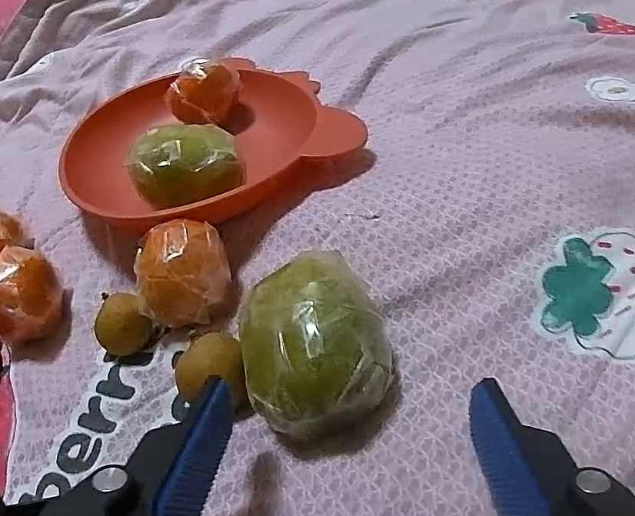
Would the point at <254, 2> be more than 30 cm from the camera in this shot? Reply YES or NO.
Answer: YES.
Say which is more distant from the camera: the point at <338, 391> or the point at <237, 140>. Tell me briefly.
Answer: That's the point at <237, 140>.
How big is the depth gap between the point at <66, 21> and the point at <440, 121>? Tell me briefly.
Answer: That's about 20.1 cm.
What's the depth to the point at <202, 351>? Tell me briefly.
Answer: Depth: 14.2 cm.
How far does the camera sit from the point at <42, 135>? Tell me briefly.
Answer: 31.2 cm from the camera.
